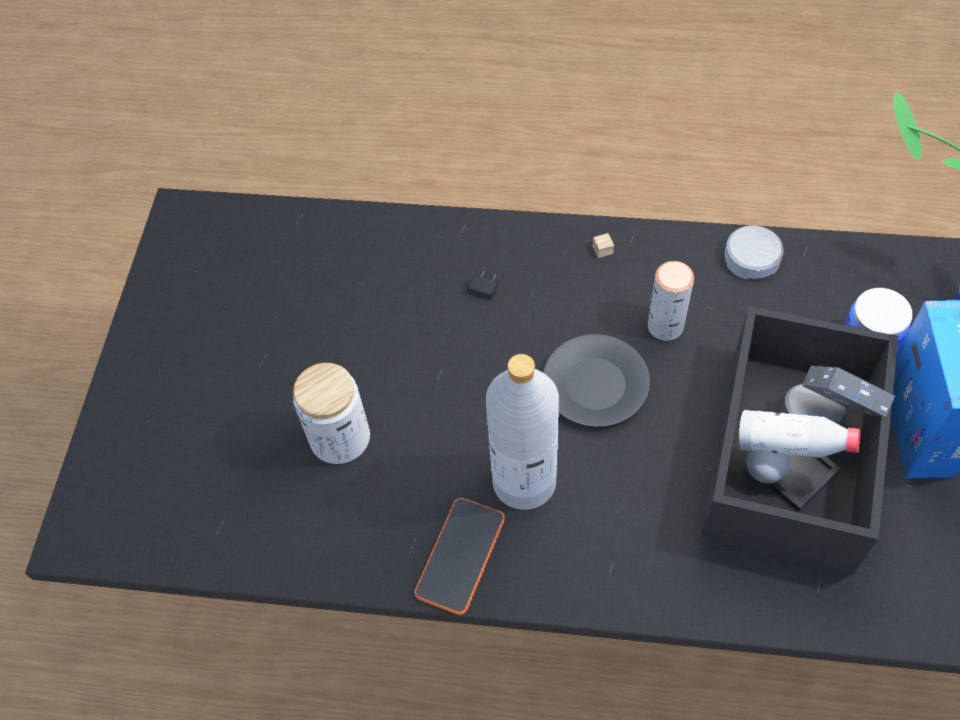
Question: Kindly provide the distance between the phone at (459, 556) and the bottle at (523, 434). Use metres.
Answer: 0.24 metres or so.

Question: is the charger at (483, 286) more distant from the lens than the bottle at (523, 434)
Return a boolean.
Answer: True

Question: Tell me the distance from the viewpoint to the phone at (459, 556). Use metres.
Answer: Roughly 1.44 metres.

